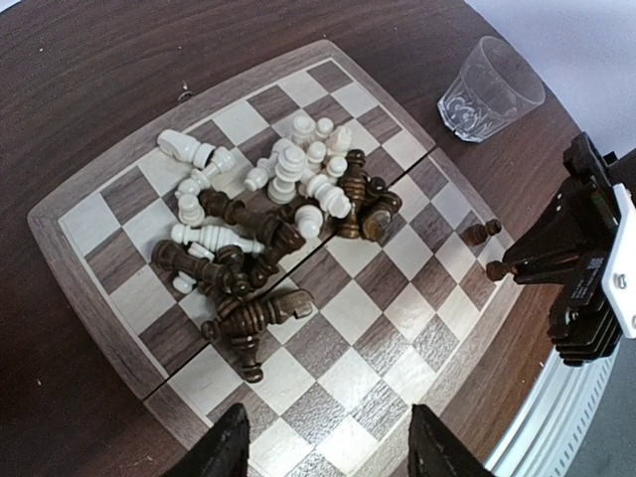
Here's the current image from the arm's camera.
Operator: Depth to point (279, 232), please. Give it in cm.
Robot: 17.4
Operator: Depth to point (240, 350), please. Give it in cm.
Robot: 16.9
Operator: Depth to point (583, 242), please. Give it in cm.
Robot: 15.7
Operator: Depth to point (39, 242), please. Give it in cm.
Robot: 15.7
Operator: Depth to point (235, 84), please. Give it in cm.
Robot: 22.8
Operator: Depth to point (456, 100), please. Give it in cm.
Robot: 29.2
